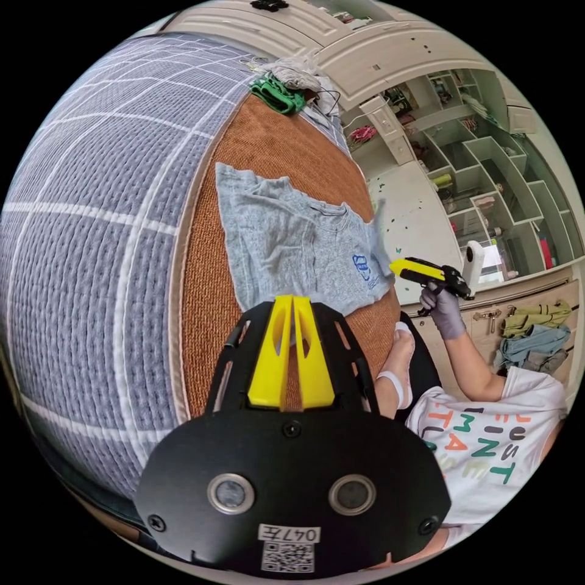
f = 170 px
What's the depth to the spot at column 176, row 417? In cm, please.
19.9 cm
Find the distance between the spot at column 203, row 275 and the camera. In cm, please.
28.8 cm
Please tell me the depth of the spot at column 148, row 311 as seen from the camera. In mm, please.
213 mm
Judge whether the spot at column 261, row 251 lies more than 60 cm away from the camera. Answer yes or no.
no
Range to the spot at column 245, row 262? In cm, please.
34.8 cm
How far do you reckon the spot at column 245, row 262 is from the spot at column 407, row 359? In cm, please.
87.0 cm
